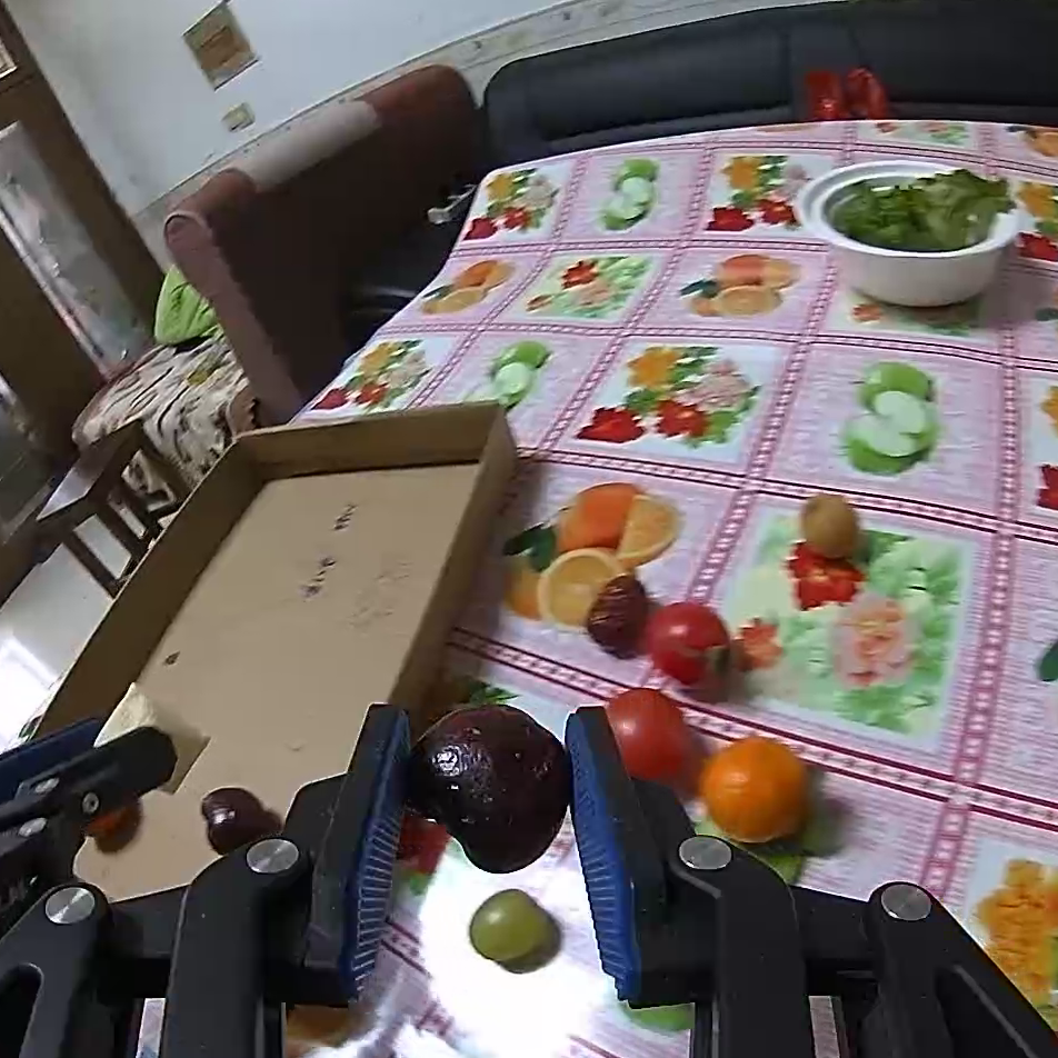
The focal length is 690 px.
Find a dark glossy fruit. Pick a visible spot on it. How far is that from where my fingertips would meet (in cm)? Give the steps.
Where the fingertips would meet: at (486, 739), depth ≈ 12.9 cm
Dark glossy fruit: at (485, 775), depth ≈ 10.9 cm
Forward = object depth - fingertip depth = 10.9 - 12.9 = -2.0 cm
Right of the fingertips ≈ 0.0 cm
Down from the fingertips ≈ 0.1 cm
Total distance = √(forward² + right² + down²) = √((-2.0)² + 0.0² + 0.1²) = 2.0 cm
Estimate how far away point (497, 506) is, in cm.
34.5
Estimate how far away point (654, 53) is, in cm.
122.2
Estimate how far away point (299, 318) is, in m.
1.44
